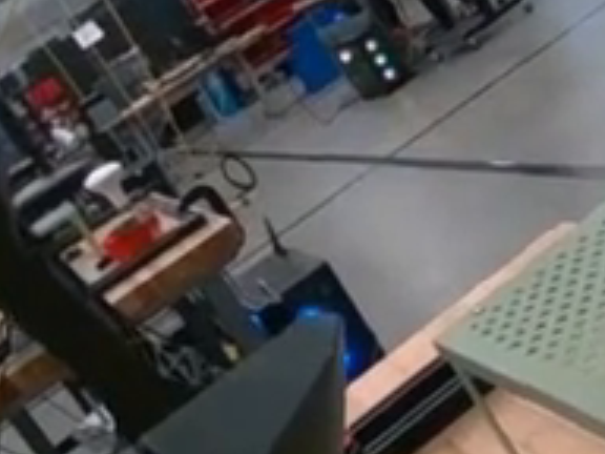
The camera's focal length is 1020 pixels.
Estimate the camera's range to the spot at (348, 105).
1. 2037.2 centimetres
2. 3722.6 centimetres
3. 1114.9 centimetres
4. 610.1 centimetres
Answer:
4
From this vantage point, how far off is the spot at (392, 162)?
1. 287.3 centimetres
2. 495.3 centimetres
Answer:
2
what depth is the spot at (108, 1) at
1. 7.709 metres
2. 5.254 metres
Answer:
2
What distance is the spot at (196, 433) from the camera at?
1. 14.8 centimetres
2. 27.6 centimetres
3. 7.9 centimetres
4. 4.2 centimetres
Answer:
3
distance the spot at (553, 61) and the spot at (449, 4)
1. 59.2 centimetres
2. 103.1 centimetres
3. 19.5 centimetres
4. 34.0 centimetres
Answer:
2
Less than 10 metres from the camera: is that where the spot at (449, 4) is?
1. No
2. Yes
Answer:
2
